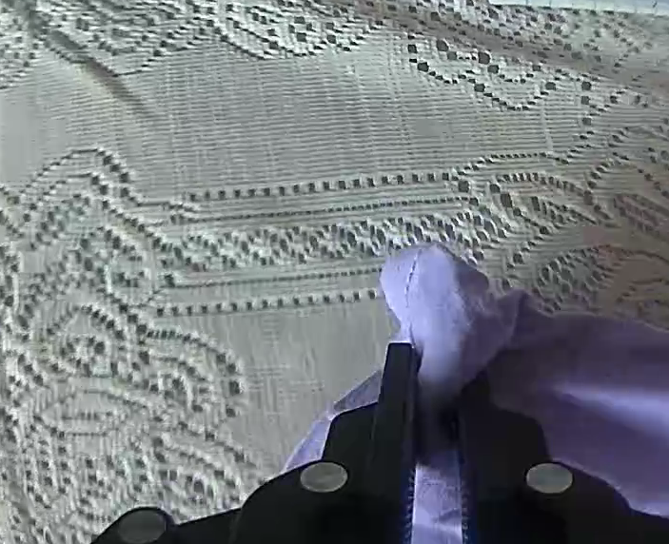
For this image, is the camera closer to the point at <421, 174> or not, when compared with the point at <488, 334>?
[a] Yes
[b] No
b
For this image, is the camera closer to the point at <240, 288> or not, when compared with the point at <614, 528>?
[a] Yes
[b] No
b
Depth to the point at <12, 369>, please.
[a] 273 millimeters
[b] 155 millimeters
b
Quick one: depth of the point at <548, 292>?
[a] 153 millimeters
[b] 83 millimeters
a
the depth at the point at <545, 351>?
[a] 792 millimeters
[b] 253 millimeters
[c] 448 millimeters
[d] 143 millimeters
d
